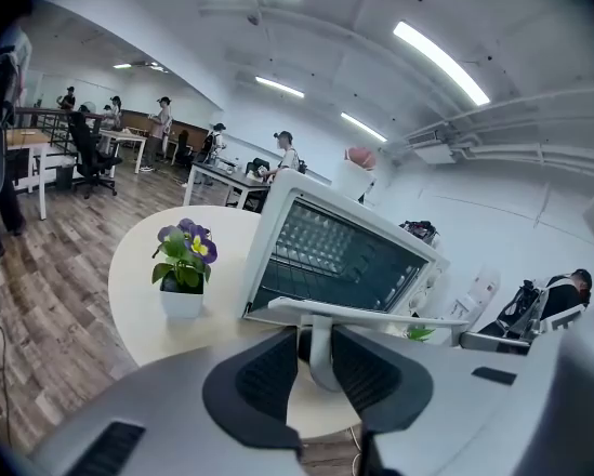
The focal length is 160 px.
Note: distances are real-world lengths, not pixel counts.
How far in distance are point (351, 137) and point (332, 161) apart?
94.0cm

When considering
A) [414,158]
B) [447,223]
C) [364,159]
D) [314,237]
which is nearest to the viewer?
[364,159]

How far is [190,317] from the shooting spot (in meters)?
0.236

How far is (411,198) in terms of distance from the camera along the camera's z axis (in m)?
3.396

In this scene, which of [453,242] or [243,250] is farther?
[453,242]

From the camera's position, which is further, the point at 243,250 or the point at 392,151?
the point at 392,151

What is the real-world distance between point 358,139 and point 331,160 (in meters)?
1.097

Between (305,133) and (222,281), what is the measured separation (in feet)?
16.608

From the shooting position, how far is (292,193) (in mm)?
197

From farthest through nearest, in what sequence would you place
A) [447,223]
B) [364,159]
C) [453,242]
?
[447,223]
[453,242]
[364,159]

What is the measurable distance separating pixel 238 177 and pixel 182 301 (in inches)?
75.29

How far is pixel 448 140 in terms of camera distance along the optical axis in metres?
2.042

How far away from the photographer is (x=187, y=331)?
0.704 feet

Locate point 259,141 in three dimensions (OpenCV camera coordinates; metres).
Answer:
(-1.123, -2.794, 4.357)

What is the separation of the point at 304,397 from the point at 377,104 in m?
4.606

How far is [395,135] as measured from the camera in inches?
135.64

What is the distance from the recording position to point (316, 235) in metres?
0.497

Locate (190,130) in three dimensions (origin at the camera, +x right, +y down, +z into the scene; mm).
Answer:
(-3131, -3148, 3932)

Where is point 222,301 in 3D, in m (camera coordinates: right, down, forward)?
(-0.153, 0.126, 0.305)

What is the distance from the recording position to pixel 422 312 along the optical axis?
197.4cm

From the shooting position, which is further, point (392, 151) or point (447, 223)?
point (392, 151)

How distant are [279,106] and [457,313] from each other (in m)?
5.930

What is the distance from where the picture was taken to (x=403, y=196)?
3.758 meters
